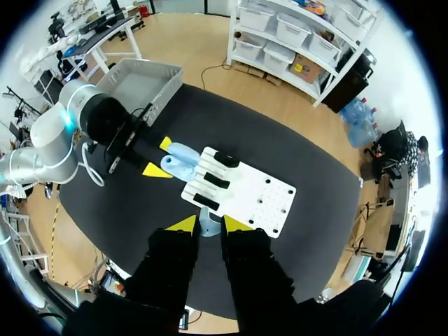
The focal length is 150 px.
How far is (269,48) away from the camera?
1.083 metres

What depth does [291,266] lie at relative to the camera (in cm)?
33.5

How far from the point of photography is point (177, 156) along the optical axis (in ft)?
0.621

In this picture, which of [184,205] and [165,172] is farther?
[184,205]

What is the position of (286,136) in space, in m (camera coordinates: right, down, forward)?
(0.232, -0.089, 0.441)

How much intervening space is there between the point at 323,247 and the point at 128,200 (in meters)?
0.656

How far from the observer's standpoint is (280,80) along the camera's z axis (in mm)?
1387

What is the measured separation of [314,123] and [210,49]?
162.4 cm

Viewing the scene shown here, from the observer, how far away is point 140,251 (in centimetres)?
33.8

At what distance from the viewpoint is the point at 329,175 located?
41.1cm

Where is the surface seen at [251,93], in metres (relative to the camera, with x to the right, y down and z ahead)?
(0.379, -0.725, 1.382)

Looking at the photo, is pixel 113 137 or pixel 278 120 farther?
pixel 278 120

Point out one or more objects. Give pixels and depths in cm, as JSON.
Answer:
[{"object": "grey box", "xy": [143, 79], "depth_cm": 49.0}]

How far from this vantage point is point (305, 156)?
42.6 centimetres

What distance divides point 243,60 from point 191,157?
5.442 ft

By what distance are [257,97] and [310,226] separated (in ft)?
4.405

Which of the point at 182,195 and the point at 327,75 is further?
the point at 327,75

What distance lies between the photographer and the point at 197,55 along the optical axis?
1.549 meters
